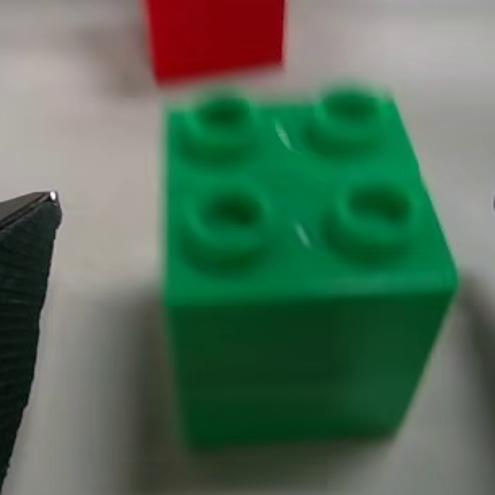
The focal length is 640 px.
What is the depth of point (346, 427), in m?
0.088
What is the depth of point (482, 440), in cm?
9.0
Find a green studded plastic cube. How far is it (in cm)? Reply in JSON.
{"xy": [311, 277], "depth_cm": 7.0}
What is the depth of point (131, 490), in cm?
8.6
